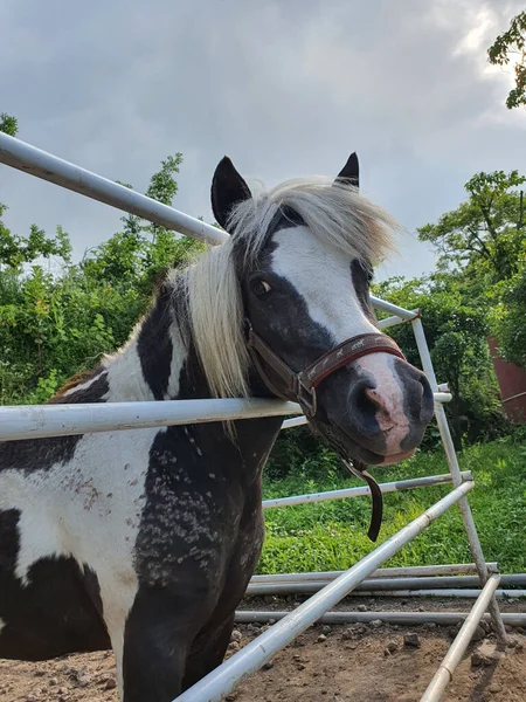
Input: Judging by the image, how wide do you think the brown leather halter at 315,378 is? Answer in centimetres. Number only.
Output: 23.7
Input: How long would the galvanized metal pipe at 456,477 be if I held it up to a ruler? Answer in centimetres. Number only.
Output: 118.6
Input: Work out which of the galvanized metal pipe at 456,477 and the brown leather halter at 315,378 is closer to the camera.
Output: brown leather halter
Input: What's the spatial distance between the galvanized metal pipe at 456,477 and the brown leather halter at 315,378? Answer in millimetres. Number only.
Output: 1325
